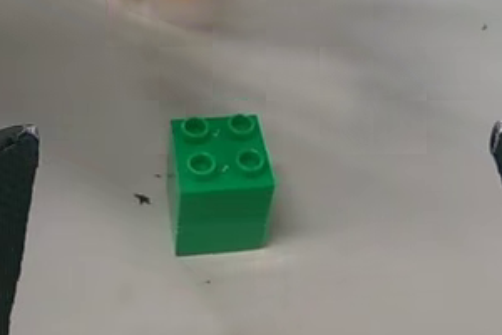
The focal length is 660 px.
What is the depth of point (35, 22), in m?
0.288
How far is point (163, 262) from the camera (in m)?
0.209
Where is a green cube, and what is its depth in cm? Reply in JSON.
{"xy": [221, 181], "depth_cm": 19.7}
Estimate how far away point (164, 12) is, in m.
0.297
